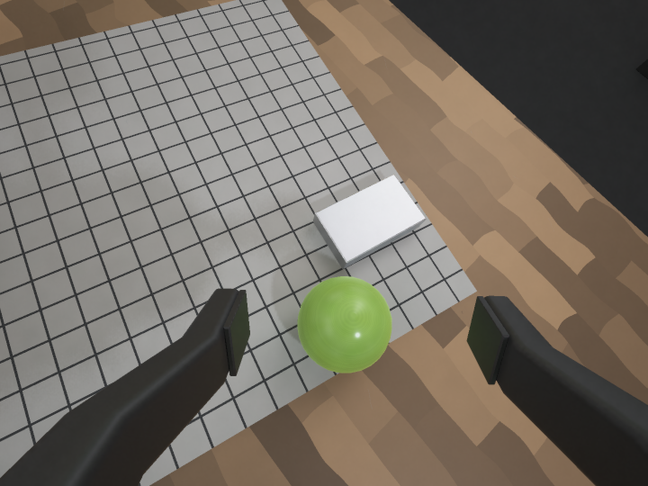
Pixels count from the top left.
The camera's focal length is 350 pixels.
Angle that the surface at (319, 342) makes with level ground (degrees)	51
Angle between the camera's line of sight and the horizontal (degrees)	68
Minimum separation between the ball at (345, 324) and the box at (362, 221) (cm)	1.6
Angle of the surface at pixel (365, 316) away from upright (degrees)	76
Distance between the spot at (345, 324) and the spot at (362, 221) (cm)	9.0
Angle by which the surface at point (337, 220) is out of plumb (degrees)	90
